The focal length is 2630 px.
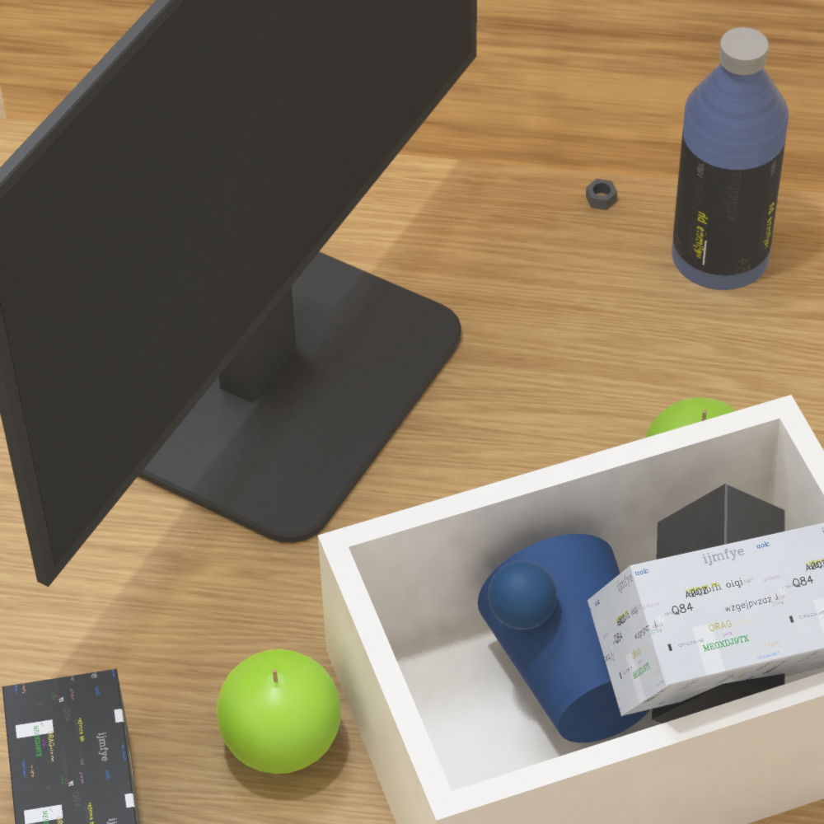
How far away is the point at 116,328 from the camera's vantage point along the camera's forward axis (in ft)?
4.859

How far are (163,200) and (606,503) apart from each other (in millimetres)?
325

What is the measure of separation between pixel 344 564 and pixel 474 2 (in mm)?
453

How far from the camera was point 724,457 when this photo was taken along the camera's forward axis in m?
1.582

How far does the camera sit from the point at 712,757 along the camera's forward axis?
1458 mm

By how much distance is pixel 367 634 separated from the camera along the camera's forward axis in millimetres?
1478

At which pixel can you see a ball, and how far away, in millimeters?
[522,595], 1499 millimeters

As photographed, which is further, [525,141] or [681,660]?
[525,141]

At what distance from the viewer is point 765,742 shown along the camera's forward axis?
57.74 inches

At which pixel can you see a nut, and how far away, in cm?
(603, 189), 184.8 cm

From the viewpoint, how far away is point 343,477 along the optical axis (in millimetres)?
1685

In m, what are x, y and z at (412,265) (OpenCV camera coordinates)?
(0.000, -0.101, 1.811)

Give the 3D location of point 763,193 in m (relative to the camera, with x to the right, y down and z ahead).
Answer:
(0.231, -0.144, 1.727)

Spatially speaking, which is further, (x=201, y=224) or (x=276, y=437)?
(x=276, y=437)

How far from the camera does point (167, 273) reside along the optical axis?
1.511 m

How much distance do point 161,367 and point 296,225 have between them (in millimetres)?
150

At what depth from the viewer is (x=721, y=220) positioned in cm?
174.0

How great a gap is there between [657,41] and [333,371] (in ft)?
1.210

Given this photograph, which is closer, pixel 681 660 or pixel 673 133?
pixel 681 660
